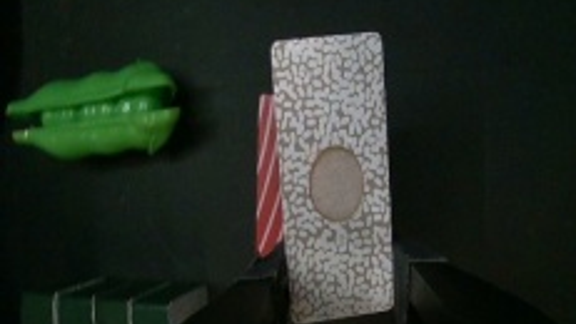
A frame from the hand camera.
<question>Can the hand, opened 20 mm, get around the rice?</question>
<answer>no</answer>
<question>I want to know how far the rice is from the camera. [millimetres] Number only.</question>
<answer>125</answer>
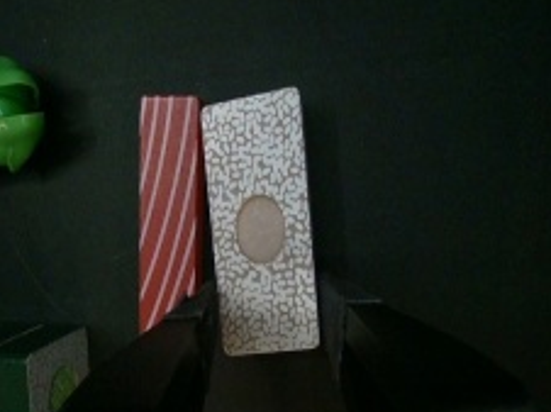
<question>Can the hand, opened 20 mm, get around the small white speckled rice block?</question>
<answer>no</answer>
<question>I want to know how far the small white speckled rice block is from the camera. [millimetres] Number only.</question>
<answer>139</answer>
